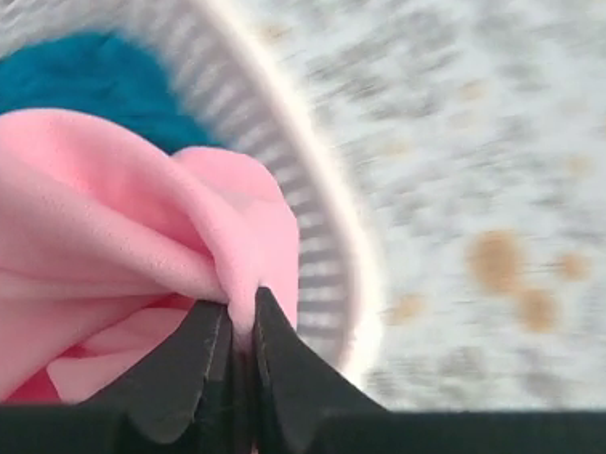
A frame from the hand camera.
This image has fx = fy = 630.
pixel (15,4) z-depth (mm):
264
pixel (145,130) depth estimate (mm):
290
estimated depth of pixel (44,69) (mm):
289
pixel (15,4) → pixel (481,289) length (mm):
299
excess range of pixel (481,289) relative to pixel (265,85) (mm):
125
